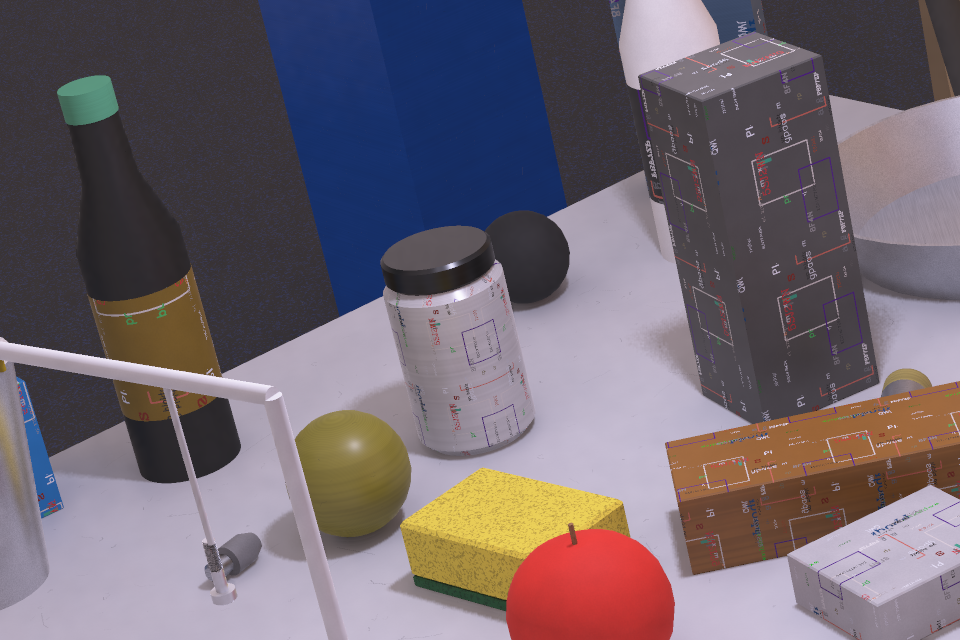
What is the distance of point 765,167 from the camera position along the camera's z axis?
145.4cm

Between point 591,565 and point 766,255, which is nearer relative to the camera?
point 591,565

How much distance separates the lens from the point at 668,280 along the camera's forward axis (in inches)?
67.49

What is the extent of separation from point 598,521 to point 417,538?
3.77 inches

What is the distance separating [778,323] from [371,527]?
0.239 metres

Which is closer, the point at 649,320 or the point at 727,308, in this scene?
the point at 727,308

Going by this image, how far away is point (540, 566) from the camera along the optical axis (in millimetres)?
1277

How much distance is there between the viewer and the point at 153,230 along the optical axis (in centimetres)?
155.3

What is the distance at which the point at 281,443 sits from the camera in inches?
45.72

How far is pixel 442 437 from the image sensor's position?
154.7cm

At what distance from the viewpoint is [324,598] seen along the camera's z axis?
3.905 feet

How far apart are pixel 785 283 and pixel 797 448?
12.6 centimetres

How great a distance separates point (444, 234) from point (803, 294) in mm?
202

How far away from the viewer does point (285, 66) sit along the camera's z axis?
383.6cm

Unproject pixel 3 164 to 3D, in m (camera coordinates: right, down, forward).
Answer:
(-0.844, -0.276, 5.008)

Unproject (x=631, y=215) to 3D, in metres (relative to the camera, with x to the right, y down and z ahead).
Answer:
(0.098, -0.067, 1.823)

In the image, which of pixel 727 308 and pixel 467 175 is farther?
pixel 467 175
